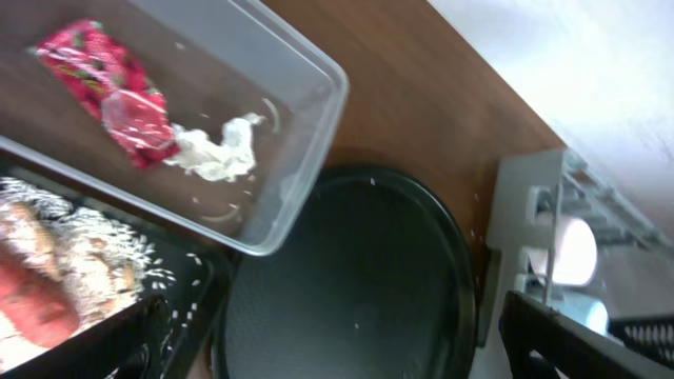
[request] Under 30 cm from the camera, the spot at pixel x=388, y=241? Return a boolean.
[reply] False
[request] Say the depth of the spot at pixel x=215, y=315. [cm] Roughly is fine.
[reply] Somewhere near 31 cm.
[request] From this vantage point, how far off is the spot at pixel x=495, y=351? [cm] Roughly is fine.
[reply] The camera is 45 cm from the spot at pixel x=495, y=351.
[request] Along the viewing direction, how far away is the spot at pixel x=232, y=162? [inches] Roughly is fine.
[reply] It's roughly 13 in from the lens.
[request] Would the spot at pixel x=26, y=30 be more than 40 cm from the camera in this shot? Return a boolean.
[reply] False
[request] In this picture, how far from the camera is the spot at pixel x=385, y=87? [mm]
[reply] It's 472 mm away.
